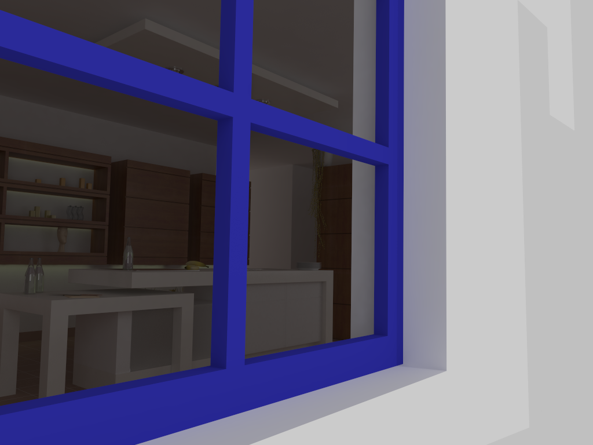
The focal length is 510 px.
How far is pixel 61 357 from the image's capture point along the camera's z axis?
2892mm

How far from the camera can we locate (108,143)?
20.0 ft

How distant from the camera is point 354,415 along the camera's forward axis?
0.67 m

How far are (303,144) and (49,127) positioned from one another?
5.56 m

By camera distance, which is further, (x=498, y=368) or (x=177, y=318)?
(x=177, y=318)

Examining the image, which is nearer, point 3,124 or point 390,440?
point 390,440

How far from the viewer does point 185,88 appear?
1.90ft

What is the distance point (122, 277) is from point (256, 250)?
5859mm

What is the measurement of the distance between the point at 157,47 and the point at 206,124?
2.61 m

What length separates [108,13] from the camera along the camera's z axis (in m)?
3.39

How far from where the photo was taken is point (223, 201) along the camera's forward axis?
635mm

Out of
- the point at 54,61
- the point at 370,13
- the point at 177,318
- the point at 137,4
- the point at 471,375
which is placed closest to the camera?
the point at 54,61

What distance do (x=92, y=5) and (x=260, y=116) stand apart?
3.17 metres

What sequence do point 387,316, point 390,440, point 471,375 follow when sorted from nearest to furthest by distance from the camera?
point 390,440, point 387,316, point 471,375

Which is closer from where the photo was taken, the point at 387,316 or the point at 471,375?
the point at 387,316

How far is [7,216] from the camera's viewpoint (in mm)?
4860

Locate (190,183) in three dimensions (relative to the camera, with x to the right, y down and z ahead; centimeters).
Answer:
(-142, -51, 686)

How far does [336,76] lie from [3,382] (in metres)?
3.42

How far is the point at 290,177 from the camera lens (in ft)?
28.6

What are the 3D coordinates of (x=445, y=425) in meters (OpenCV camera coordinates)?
(0.25, 0.35, 0.88)

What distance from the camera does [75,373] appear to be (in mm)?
3571

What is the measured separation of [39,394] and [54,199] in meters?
3.12

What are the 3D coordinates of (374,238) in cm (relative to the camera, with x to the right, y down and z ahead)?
(15, 3, 100)
